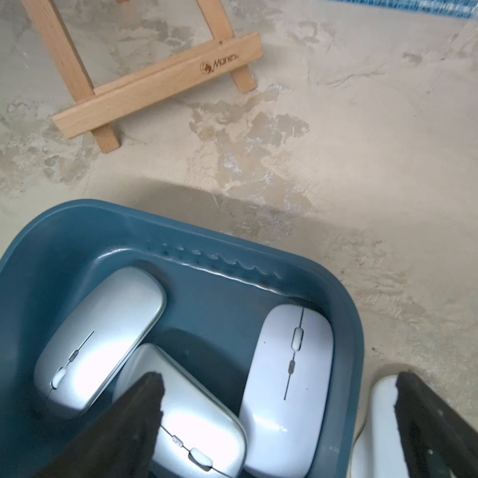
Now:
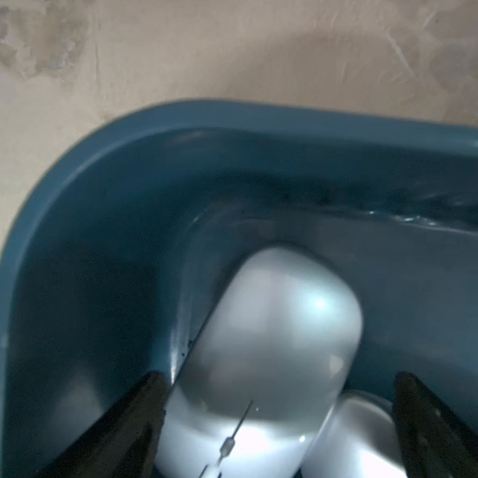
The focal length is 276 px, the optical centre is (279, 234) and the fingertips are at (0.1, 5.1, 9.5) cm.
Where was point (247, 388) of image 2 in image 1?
[92, 325]
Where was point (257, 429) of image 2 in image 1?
[89, 347]
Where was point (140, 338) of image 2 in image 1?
[53, 307]
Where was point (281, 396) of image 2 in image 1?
[106, 332]
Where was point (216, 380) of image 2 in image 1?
[79, 321]
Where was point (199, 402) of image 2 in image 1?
[68, 332]
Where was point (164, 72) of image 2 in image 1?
[114, 190]
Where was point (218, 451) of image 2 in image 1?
[69, 359]
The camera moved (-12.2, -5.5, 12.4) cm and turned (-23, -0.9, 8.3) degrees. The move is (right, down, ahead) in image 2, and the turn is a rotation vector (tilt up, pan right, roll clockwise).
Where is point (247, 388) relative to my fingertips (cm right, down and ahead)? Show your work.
Match in image 1: (92, 325)
Lens distortion: small
Corrected for the turn = (92, 325) rotated by (23, 0.9, -8.3) degrees = (116, 235)
Shift in y = 235 − 388 = -153 px
Pixels from centre = 235 − 234 = 1 px
Depth = (focal length × move down − pixels from centre × move ahead) / shift = (276 × (-5.5) − 1 × 12.4) / (-153) = (-1518 − 12.4) / (-153) = -1530.4 / (-153) = 10.0 cm
Right of the camera ≈ -1.2 cm
Down from the camera ≈ 5.2 cm
From the fingertips = (right, down, depth) − fingertips = (-1.2, 5.2, 10.0) − (0.1, 5.1, 9.5) = (-1.3, 0.1, 0.5) cm
Between the fingers? yes
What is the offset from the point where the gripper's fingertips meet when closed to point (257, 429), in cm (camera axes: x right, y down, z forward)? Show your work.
Match in image 1: (89, 347)
Lens distortion: small
Corrected for the turn = (89, 347) rotated by (23, 0.9, -8.3) degrees = (121, 253)
Shift in y = 253 − 429 = -176 px
Pixels from centre = 253 − 234 = 19 px
Depth = (focal length × move down − pixels from centre × move ahead) / shift = (276 × (-5.5) − 19 × 12.4) / (-176) = (-1518 − 235.6) / (-176) = -1753.6 / (-176) = 10.0 cm
Right of the camera ≈ -0.8 cm
Down from the camera ≈ 6.6 cm
From the fingertips = (right, down, depth) − fingertips = (-0.8, 6.6, 10.0) − (0.1, 5.1, 9.5) = (-0.9, 1.5, 0.5) cm
Between the fingers? maybe
